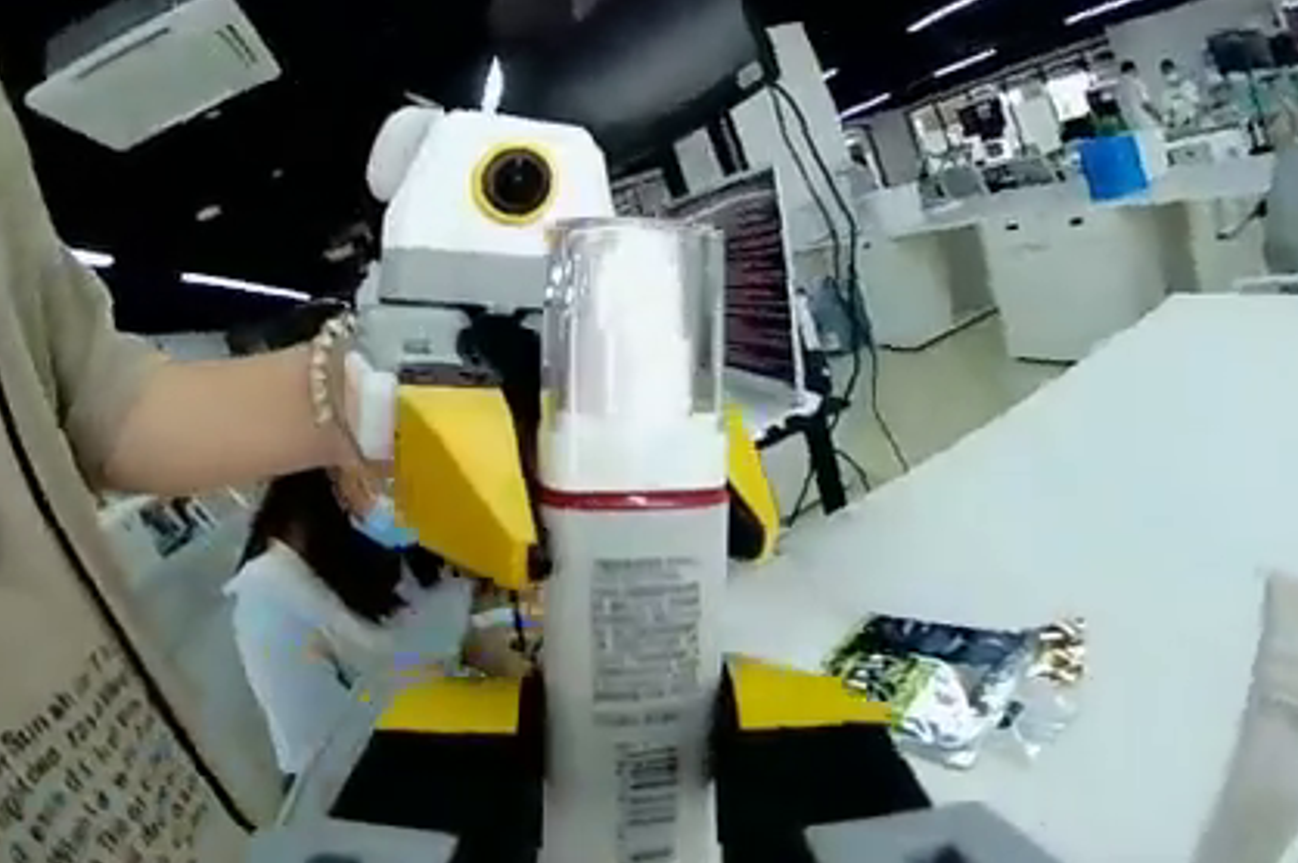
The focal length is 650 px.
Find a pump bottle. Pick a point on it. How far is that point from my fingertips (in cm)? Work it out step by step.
Where the fingertips would meet: at (690, 642), depth ≈ 12.8 cm
Pump bottle: at (631, 656), depth ≈ 9.2 cm
Ahead = object depth − fingertip depth = 9.2 − 12.8 = -3.6 cm
Right of the fingertips ≈ -1.2 cm
Down from the fingertips ≈ -1.3 cm
Straight-line distance = √(ahead² + right² + down²) = √((-3.6)² + (-1.2)² + (-1.3)²) = 4.0 cm
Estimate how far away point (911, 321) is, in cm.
341.6
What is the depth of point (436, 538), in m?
0.11
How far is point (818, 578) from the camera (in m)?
0.57
